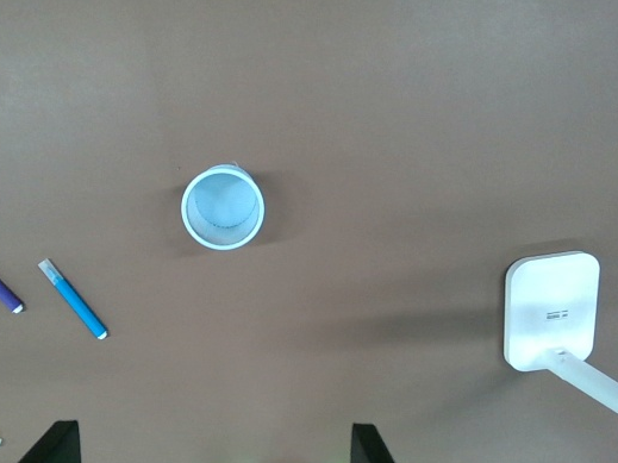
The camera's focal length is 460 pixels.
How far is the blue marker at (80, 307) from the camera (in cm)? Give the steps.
True size ≈ 13.3 cm
Opposite edges: (42, 261), (105, 337)
Size in the image = √((105 − 42)² + (337 − 261)²) = 99 px
Depth = focal length × true size ÷ size in the image = 460 × 13.3 ÷ 99 = 61.8 cm
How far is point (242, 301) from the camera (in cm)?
63.7
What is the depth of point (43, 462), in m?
0.123
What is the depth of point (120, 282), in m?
0.627
